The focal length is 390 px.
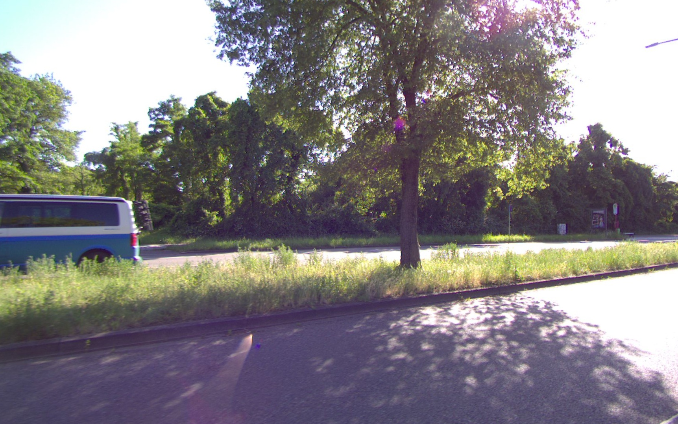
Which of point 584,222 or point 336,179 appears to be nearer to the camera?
point 336,179

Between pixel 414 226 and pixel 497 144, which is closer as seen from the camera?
pixel 497 144

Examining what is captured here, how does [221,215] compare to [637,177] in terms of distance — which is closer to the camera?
[221,215]

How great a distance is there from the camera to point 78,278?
7.64m

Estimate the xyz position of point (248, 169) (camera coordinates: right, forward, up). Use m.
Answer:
(-6.24, 26.64, 2.82)

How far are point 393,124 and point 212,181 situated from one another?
75.8 ft

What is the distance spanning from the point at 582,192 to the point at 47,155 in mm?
62247

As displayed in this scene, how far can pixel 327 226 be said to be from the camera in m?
31.1

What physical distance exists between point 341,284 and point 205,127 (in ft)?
77.2

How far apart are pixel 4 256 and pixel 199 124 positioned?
1997cm

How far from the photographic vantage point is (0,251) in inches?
329

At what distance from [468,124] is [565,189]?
48.9m

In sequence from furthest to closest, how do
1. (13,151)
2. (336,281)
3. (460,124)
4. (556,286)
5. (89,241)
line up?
(13,151)
(89,241)
(556,286)
(460,124)
(336,281)

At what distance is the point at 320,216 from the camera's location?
102 feet

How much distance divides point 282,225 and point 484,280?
22.2 metres

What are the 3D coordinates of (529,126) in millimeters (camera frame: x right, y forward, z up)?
(4519, 9192, 1945)

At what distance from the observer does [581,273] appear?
962 centimetres

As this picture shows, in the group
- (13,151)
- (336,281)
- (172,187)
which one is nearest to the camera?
(336,281)

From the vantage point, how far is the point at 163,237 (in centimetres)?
1000

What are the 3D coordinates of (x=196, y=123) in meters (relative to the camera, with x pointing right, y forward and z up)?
(-9.88, 26.93, 5.88)

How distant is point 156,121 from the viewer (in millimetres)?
33005

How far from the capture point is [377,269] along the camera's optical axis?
26.0 ft

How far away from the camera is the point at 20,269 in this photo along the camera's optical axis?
8437 mm
